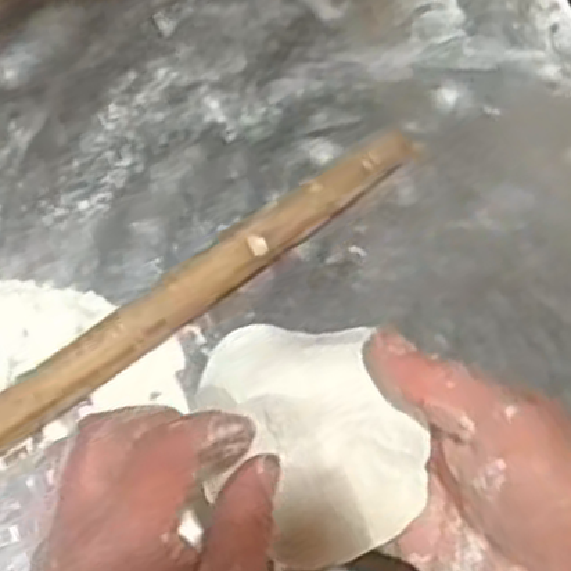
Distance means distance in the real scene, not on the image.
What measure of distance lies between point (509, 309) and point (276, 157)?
0.499 feet

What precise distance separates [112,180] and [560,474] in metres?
0.316

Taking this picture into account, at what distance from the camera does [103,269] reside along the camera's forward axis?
0.559 metres

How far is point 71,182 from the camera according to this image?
0.579 metres

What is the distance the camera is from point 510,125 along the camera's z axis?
61.9 cm

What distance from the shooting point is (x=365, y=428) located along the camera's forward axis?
404mm

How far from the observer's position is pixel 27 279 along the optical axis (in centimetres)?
55.1

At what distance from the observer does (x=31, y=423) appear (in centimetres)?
51.2

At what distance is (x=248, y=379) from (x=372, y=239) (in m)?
0.203

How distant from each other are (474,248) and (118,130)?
20.5cm

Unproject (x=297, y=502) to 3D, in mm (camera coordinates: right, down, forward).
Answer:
(4, 83, 403)

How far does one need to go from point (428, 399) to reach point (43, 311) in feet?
0.809

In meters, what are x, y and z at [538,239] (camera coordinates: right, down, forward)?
(0.136, -0.024, 0.590)

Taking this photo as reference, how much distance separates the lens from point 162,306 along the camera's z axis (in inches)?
21.01

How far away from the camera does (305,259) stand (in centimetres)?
57.7

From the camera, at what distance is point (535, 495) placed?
35.5 cm

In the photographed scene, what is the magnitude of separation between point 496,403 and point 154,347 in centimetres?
22.0

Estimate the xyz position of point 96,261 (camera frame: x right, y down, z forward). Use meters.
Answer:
(-0.100, -0.013, 0.562)
